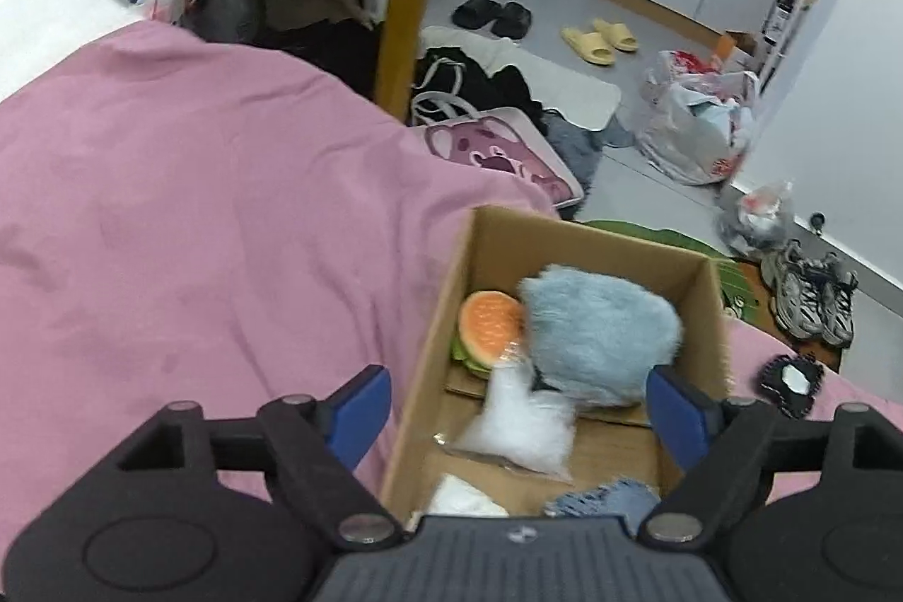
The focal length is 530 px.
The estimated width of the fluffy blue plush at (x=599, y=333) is 3.4 inches.
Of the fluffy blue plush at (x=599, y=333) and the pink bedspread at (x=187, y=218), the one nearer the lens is the fluffy blue plush.
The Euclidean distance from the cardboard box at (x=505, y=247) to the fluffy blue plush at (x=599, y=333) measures 3.4 inches.
